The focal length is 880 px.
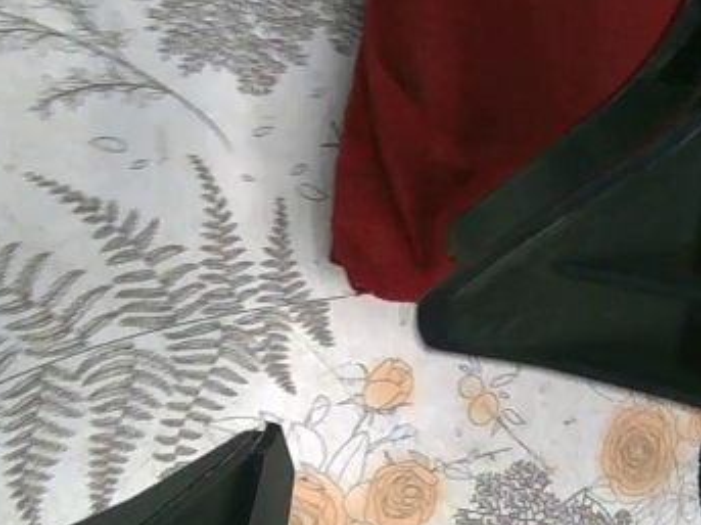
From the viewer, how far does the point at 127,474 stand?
0.266 m

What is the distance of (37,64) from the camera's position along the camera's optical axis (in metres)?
0.254

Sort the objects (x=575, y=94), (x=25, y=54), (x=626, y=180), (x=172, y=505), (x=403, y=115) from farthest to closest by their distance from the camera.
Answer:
(x=575, y=94)
(x=403, y=115)
(x=25, y=54)
(x=626, y=180)
(x=172, y=505)

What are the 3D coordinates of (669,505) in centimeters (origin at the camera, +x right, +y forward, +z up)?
(13.3, 34.6, -10.2)

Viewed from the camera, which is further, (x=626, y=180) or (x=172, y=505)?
(x=626, y=180)

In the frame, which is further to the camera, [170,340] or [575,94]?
[575,94]

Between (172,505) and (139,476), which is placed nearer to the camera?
(172,505)

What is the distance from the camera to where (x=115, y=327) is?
26.3cm

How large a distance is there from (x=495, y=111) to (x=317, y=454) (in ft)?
0.426

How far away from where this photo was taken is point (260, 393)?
0.280 meters

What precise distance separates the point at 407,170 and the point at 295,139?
0.036 meters

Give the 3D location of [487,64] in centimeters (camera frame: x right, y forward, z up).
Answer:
(4.7, 30.0, 6.7)

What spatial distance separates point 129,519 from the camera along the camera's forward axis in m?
0.104

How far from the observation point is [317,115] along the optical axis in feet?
0.927

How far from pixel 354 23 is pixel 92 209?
0.321 ft

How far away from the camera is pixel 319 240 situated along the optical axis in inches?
11.21

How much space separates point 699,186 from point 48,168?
17.3 centimetres

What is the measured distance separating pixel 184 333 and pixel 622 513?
0.188 m

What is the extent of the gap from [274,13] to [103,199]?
0.075 m

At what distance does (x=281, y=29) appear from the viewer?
27.7 centimetres

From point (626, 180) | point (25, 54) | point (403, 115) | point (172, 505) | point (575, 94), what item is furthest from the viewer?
point (575, 94)

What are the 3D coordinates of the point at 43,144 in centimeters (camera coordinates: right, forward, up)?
(-8.0, 25.5, 3.1)

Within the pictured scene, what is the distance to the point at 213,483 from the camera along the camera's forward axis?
11.7 cm
